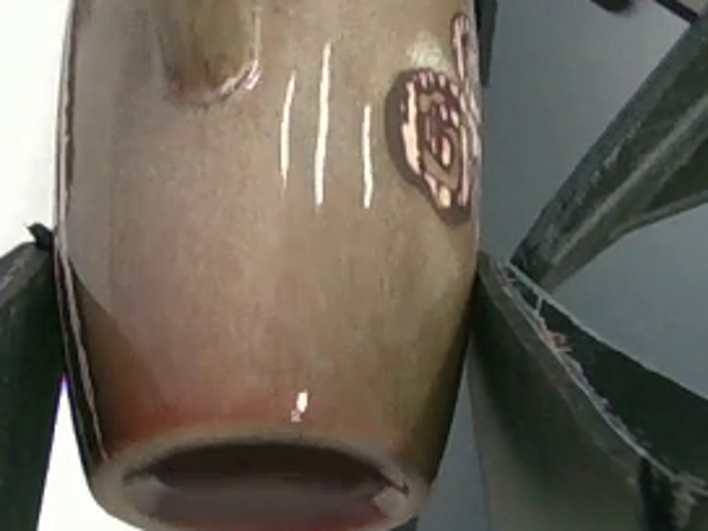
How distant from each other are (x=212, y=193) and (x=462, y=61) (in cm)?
4.5

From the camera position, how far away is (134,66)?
0.124 meters

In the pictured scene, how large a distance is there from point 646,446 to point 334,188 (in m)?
0.050

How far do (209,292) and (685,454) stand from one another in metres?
0.054

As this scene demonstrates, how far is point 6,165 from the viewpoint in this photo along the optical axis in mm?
459

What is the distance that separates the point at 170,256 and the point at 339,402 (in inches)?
0.98

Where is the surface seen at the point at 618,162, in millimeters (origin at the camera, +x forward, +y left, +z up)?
(143, -36, 14)

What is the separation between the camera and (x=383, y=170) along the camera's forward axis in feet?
0.401

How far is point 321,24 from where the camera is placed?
12.5 centimetres

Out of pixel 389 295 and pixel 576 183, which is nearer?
pixel 389 295

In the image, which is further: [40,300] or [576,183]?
[576,183]

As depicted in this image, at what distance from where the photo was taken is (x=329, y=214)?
0.117 m

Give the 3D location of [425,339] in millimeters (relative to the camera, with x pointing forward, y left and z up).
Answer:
(122, -8, -8)

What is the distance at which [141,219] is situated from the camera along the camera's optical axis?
0.118 metres

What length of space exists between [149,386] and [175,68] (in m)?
0.037

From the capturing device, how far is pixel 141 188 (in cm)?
11.9

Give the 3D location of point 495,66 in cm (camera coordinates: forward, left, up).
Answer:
(65.9, -9.1, 12.9)

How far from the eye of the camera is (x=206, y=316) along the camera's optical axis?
0.371 feet

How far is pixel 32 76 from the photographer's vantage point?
0.469 meters

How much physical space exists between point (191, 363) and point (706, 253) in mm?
716
